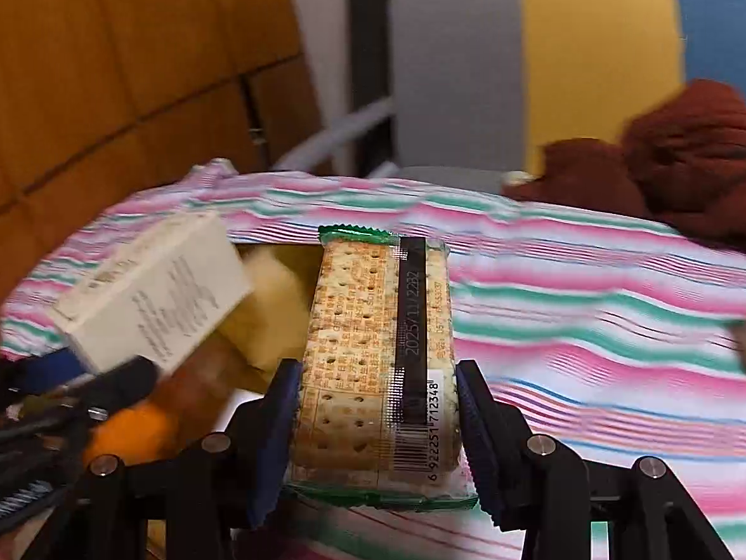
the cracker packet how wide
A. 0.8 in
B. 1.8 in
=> B
